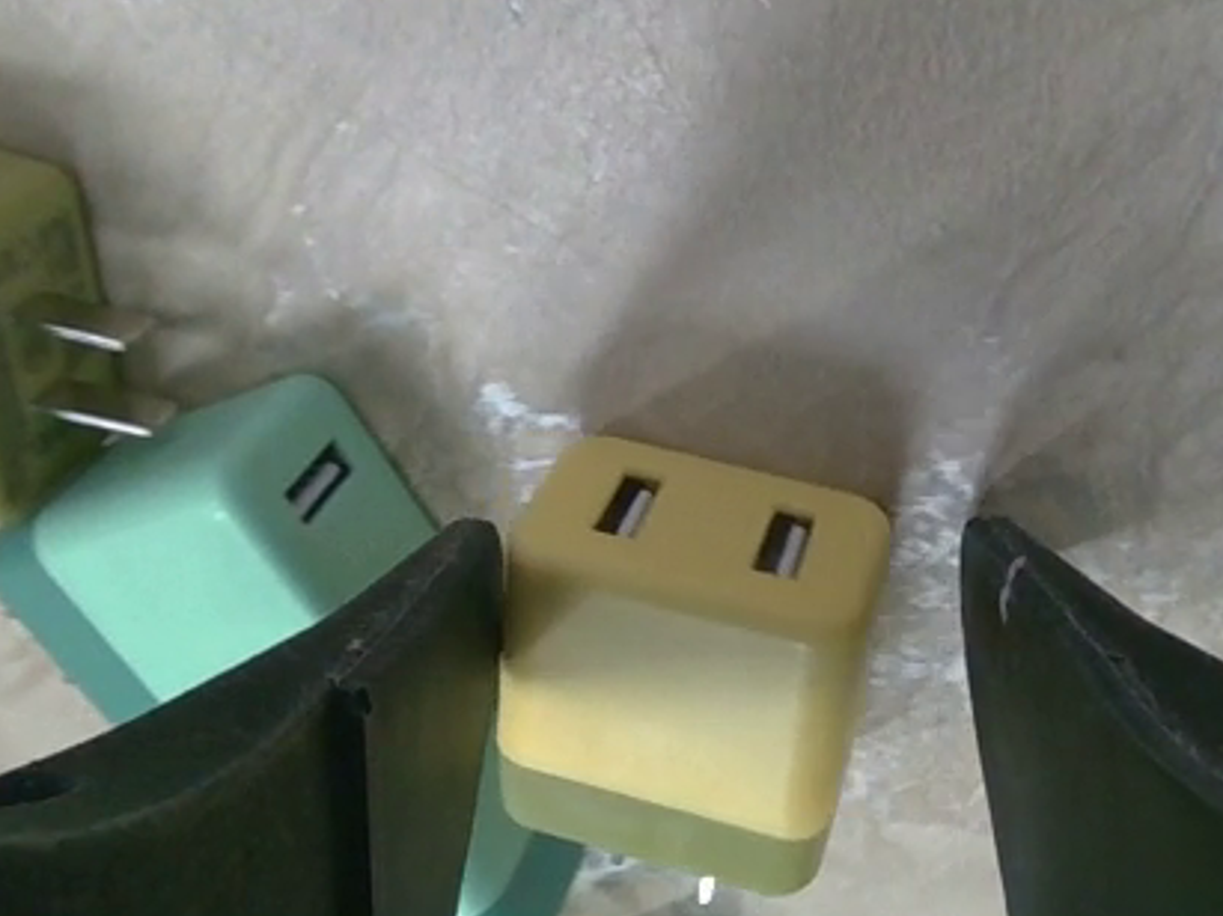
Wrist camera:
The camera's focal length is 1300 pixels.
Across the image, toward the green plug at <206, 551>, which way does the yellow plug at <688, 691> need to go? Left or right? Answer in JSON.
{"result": "left"}

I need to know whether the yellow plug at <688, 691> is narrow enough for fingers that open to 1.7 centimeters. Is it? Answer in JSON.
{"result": false}

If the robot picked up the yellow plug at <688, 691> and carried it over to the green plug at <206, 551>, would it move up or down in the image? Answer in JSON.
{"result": "up"}

